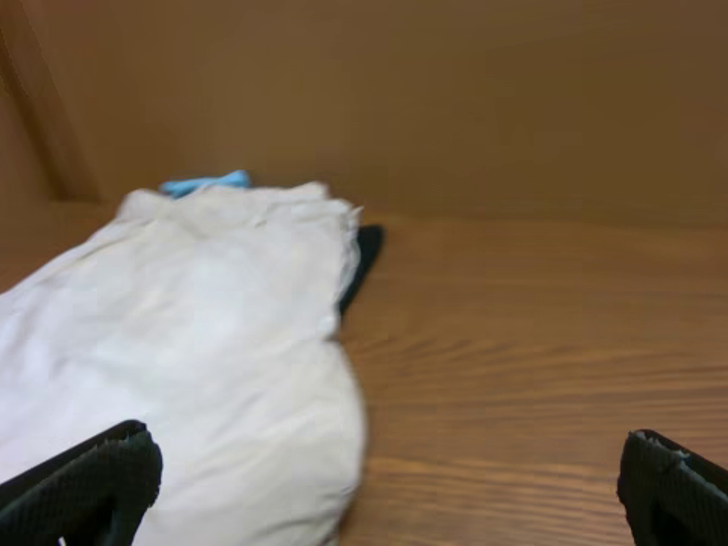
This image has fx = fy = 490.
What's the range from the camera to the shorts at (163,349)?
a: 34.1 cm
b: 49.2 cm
a
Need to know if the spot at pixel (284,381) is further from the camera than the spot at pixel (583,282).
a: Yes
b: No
b
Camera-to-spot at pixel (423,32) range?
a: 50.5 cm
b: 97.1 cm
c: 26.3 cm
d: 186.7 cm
a
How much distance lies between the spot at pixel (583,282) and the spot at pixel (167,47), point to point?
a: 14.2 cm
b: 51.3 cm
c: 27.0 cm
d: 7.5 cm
b
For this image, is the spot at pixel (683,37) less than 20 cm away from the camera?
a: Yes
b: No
b
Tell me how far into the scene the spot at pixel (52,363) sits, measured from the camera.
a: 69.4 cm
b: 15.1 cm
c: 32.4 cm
c
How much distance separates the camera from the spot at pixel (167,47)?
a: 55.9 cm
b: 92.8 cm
a
